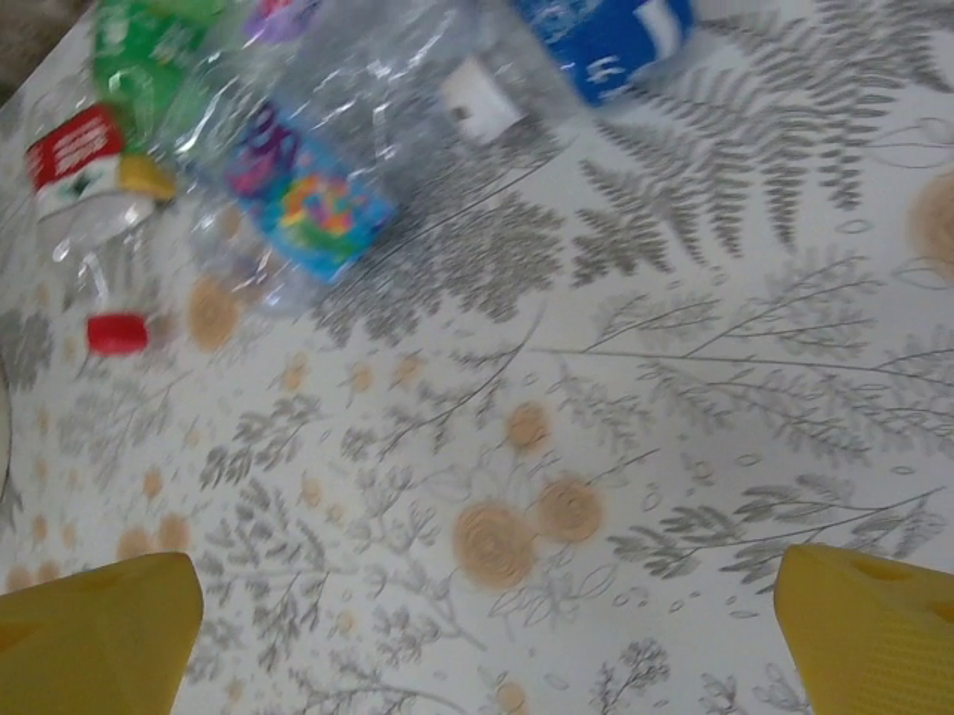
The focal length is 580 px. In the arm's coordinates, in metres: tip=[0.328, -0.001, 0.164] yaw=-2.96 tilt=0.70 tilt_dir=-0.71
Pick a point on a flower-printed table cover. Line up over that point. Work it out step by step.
Flower-printed table cover: pixel (671, 447)
Where the gripper would land: (666, 477)
Error right in the image ≈ 0.002 m
Error up in the image ≈ 0.012 m
Image right, in the arm's axes = (cos(yaw), sin(yaw)) = (cos(-2.96), sin(-2.96)) = (-0.984, -0.181)
Image up, in the arm's axes = (-sin(yaw), cos(yaw)) = (0.181, -0.984)
Move = error right · image right + error up · image up = 0.002 · (-0.984, -0.181) + 0.012 · (0.181, -0.984) = (0.000, -0.012) m
New position = tip + move = (0.328, -0.001) + (0.000, -0.012) = (0.328, -0.013) m
Distance to move = √(0.000² + (-0.012)²) = 0.012 m
Lined up before the move (within 0.02 m)? 0.012 < 0.02, so yes
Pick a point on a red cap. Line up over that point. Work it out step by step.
Red cap: pixel (117, 334)
Where the gripper would land: (666, 477)
Error right in the image ≈ -0.300 m
Error up in the image ≈ 0.074 m
Image right, in the arm's axes = (cos(yaw), sin(yaw)) = (cos(-2.96), sin(-2.96)) = (-0.984, -0.181)
Image up, in the arm's axes = (-sin(yaw), cos(yaw)) = (0.181, -0.984)
Move = error right · image right + error up · image up = -0.300 · (-0.984, -0.181) + 0.074 · (0.181, -0.984) = (0.309, -0.019) m
New position = tip + move = (0.328, -0.001) + (0.309, -0.019) = (0.637, -0.020) m
Distance to move = √(0.309² + (-0.019)²) = 0.310 m
Lined up before the move (within 0.02 m)? 0.310 ≥ 0.02, so no
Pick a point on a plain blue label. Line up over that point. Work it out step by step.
Plain blue label: pixel (611, 37)
Where the gripper would land: (666, 477)
Error right in the image ≈ -0.001 m
Error up in the image ≈ 0.151 m
Image right, in the arm's axes = (cos(yaw), sin(yaw)) = (cos(-2.96), sin(-2.96)) = (-0.984, -0.181)
Image up, in the arm's axes = (-sin(yaw), cos(yaw)) = (0.181, -0.984)
Move = error right · image right + error up · image up = -0.001 · (-0.984, -0.181) + 0.151 · (0.181, -0.984) = (0.028, -0.148) m
New position = tip + move = (0.328, -0.001) + (0.028, -0.148) = (0.356, -0.149) m
Distance to move = √(0.028² + (-0.148)²) = 0.151 m
Lined up before the move (within 0.02 m)? 0.151 ≥ 0.02, so no
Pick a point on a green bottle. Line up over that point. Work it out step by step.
Green bottle: pixel (142, 45)
Where the gripper would land: (666, 477)
Error right in the image ≈ -0.248 m
Error up in the image ≈ 0.223 m
Image right, in the arm's axes = (cos(yaw), sin(yaw)) = (cos(-2.96), sin(-2.96)) = (-0.984, -0.181)
Image up, in the arm's axes = (-sin(yaw), cos(yaw)) = (0.181, -0.984)
Move = error right · image right + error up · image up = -0.248 · (-0.984, -0.181) + 0.223 · (0.181, -0.984) = (0.284, -0.175) m
New position = tip + move = (0.328, -0.001) + (0.284, -0.175) = (0.612, -0.176) m
Distance to move = √(0.284² + (-0.175)²) = 0.334 m
Lined up before the move (within 0.02 m)? 0.334 ≥ 0.02, so no
